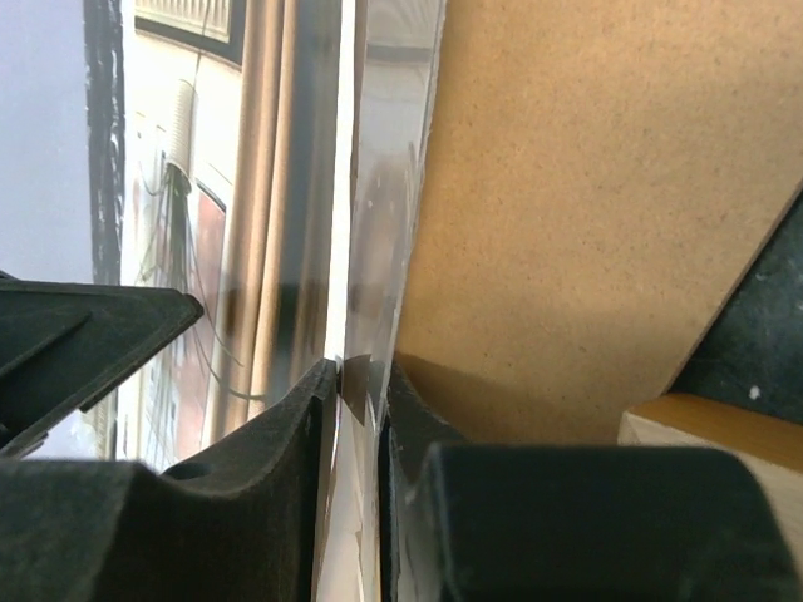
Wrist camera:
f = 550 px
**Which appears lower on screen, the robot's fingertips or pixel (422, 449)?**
Pixel (422, 449) is lower in the picture.

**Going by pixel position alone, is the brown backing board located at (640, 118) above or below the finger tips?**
In the camera image, the brown backing board located at (640, 118) is above the finger tips.

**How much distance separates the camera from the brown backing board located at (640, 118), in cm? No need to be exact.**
9 cm, roughly.

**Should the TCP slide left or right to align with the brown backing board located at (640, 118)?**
right

